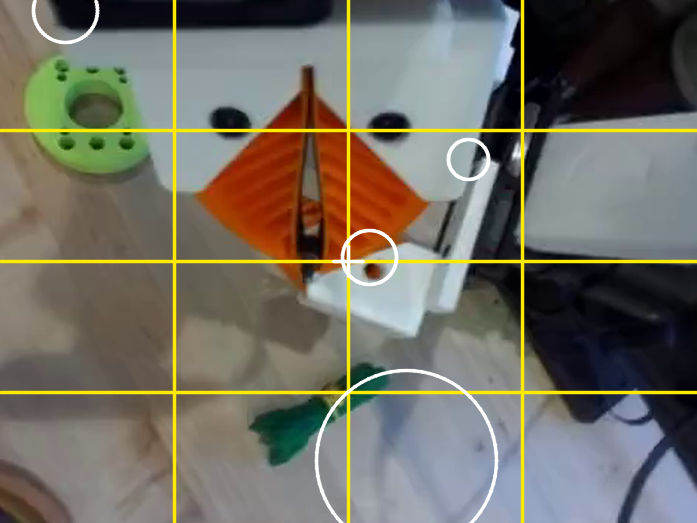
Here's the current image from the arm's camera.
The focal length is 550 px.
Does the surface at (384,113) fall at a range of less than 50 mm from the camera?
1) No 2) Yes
1)
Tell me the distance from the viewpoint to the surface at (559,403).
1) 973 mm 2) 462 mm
2)
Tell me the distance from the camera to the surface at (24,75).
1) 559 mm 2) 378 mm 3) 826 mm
2)
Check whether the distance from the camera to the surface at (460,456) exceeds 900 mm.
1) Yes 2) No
2)
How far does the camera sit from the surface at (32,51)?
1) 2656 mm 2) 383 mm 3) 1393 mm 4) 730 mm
2)
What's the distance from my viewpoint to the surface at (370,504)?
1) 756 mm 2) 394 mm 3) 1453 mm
2)
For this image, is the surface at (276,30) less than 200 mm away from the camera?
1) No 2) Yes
2)
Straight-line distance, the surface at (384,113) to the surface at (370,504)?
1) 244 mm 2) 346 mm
2)
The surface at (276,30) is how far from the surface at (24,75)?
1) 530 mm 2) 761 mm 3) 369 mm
3)
